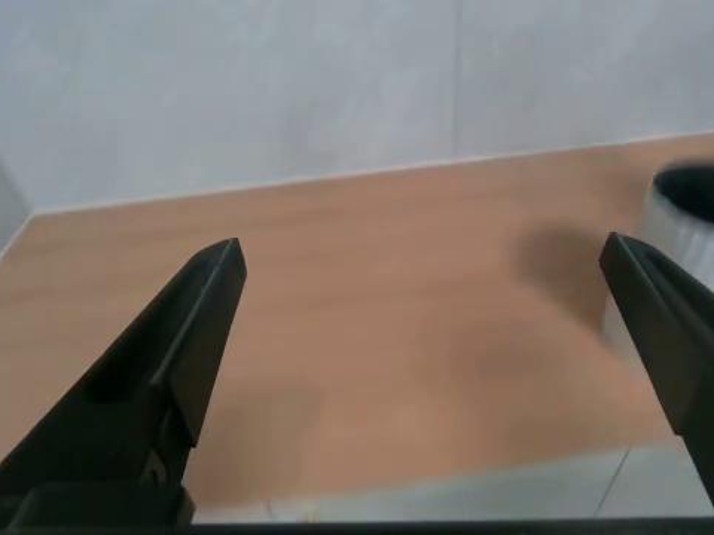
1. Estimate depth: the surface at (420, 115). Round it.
0.87 meters
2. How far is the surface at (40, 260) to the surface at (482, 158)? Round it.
0.79 meters
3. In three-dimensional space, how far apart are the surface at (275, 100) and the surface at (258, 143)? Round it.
0.09 meters
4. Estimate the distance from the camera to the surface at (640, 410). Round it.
0.48 meters
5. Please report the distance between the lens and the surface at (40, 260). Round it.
0.80 meters
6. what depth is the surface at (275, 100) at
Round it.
0.82 meters
